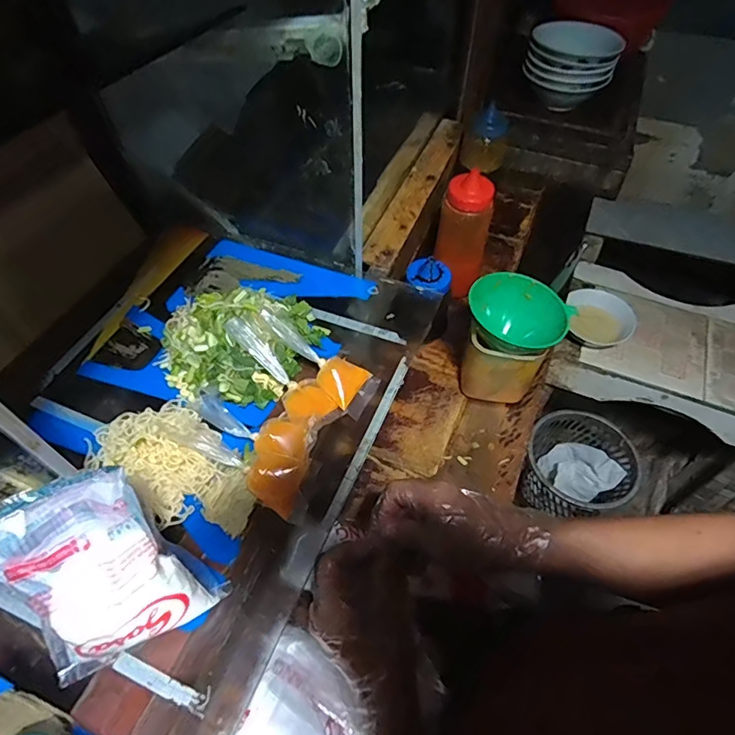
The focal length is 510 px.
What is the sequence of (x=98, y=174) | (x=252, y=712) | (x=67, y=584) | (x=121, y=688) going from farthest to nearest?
(x=98, y=174) > (x=252, y=712) > (x=121, y=688) > (x=67, y=584)

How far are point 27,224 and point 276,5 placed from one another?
1.630 ft

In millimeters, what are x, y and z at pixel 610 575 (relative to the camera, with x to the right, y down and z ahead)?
(183, 157, 381)

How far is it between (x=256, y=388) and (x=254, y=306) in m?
0.09

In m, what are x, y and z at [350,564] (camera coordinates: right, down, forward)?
(-0.014, 0.163, 0.417)

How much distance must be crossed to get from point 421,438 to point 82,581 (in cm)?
40.1

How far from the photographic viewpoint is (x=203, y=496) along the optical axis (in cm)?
44.8

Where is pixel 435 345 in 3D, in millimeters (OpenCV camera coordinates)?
(97, -32, 727)

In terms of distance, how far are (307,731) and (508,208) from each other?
0.81m

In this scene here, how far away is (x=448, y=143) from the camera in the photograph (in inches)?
31.64

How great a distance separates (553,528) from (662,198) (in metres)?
1.28

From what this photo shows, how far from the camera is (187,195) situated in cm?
65.1

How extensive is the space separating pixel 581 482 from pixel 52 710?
1.31 m

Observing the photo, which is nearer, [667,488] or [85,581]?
[85,581]

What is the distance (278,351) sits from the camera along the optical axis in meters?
0.52

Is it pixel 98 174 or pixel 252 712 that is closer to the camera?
pixel 252 712

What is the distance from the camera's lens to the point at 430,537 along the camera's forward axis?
422 millimetres

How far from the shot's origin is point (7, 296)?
539 millimetres

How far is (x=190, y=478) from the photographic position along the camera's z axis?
1.441ft

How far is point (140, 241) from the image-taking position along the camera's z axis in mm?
655

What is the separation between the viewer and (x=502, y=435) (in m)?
0.64

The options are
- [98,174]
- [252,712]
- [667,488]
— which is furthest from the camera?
[667,488]
